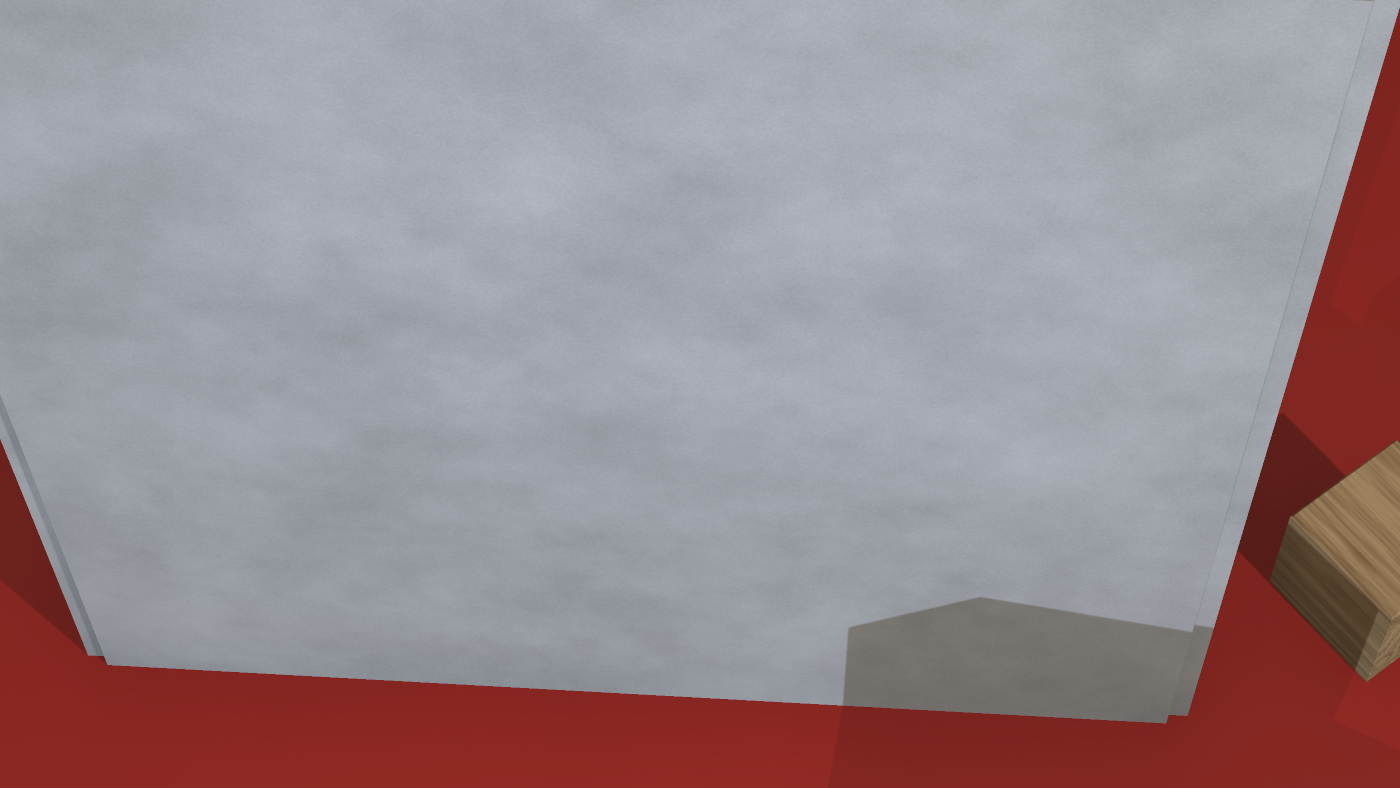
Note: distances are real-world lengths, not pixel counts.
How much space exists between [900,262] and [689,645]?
10.43 inches

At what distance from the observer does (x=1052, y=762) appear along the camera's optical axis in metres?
1.144

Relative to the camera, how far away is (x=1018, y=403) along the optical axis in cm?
96.0

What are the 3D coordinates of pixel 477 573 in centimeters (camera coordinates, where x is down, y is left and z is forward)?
(6.1, 7.6, 108.3)

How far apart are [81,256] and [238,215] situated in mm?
56

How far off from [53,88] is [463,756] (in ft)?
1.239

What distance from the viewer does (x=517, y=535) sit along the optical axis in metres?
1.056

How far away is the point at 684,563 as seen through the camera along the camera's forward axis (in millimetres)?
1066

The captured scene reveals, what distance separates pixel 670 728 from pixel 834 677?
0.064m

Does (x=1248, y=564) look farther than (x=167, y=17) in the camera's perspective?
Yes

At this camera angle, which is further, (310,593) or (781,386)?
(310,593)

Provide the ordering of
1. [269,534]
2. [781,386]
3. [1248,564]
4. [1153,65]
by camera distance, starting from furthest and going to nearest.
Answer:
1. [1248,564]
2. [269,534]
3. [781,386]
4. [1153,65]

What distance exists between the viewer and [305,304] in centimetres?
93.7

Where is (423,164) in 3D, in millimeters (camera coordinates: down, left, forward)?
(-63, 76, 869)

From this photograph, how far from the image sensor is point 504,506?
3.409 ft

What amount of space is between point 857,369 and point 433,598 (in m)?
0.222

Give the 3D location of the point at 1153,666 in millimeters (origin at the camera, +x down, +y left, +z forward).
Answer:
(96, -159, 1111)

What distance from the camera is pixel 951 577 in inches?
41.83

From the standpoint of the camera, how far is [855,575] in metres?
1.066

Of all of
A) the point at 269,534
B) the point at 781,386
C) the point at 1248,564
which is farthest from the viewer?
the point at 1248,564

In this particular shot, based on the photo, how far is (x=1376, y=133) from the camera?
128.2 cm

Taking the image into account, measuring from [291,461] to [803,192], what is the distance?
23.5cm

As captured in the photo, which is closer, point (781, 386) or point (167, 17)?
point (167, 17)
